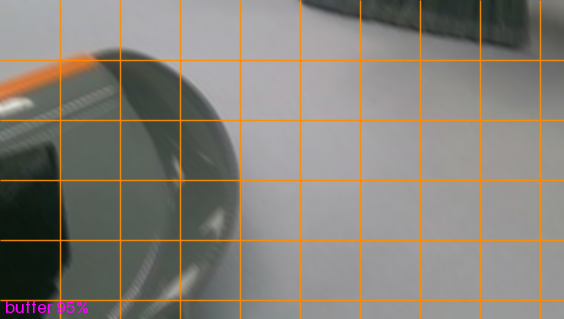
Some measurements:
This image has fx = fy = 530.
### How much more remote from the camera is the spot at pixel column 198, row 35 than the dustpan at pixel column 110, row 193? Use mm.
92 millimeters

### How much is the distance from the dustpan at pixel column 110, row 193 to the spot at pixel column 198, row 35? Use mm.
124 millimeters

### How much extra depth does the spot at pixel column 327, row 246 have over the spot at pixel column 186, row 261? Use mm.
30 millimeters

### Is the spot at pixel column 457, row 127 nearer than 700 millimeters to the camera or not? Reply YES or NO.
YES

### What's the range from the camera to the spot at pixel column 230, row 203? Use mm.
169 millimeters

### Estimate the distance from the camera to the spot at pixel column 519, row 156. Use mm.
258 millimeters

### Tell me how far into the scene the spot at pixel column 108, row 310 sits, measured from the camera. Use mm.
165 millimeters

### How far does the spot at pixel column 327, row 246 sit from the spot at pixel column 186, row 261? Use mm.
56 millimeters

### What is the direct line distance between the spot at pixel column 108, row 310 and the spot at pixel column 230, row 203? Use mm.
51 millimeters

